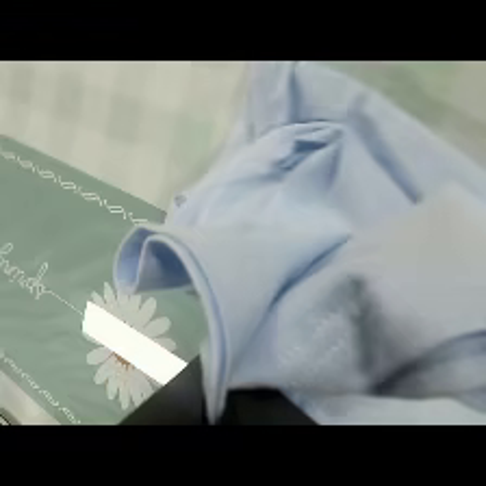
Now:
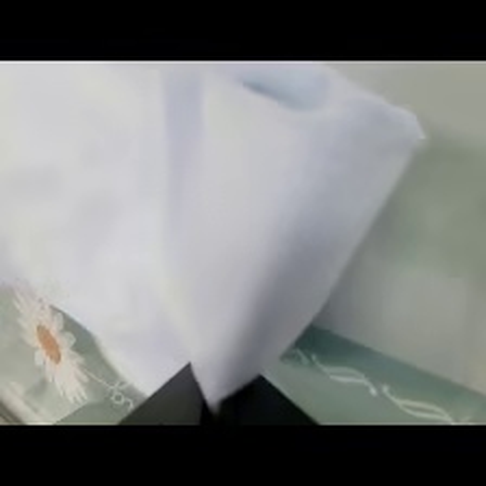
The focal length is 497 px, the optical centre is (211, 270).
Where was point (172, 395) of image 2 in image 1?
on the gripper
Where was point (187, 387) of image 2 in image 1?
on the gripper
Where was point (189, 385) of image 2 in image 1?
on the gripper
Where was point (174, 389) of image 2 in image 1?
on the gripper
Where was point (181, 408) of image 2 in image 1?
on the gripper
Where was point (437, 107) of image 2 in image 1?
out of view
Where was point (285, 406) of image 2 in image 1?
on the gripper
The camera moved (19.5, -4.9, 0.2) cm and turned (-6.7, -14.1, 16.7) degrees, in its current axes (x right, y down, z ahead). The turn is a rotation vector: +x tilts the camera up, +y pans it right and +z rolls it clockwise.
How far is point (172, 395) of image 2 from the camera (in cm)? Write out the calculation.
Same point in image 1: it moves with the camera, so can't triangulate
Depth ≈ 14.9 cm
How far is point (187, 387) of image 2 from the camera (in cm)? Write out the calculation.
Same point in image 1: it moves with the camera, so can't triangulate
Depth ≈ 15.7 cm
